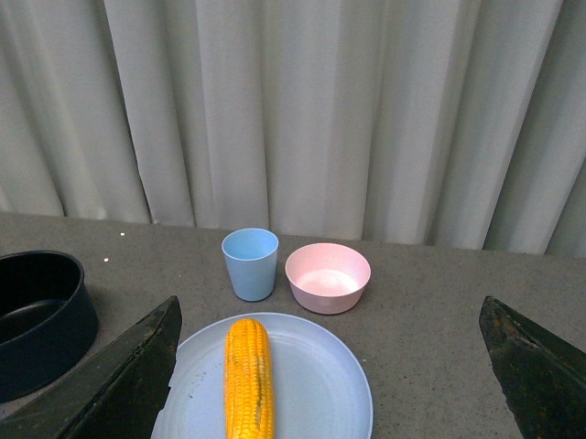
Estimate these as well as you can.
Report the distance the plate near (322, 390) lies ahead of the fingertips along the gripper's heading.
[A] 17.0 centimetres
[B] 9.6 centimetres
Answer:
[A] 17.0 centimetres
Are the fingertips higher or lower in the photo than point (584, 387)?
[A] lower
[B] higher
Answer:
[B] higher
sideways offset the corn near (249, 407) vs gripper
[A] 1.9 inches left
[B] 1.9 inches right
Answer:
[A] 1.9 inches left
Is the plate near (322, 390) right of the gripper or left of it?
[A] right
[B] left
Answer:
[A] right
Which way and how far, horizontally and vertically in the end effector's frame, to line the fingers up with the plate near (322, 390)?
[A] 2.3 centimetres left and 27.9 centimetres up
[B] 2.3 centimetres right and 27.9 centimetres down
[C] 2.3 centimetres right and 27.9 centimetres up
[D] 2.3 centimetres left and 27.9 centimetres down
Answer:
[B] 2.3 centimetres right and 27.9 centimetres down
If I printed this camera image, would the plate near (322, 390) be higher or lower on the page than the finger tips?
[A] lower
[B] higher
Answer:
[A] lower
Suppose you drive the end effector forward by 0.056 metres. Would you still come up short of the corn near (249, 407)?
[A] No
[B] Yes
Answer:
[B] Yes
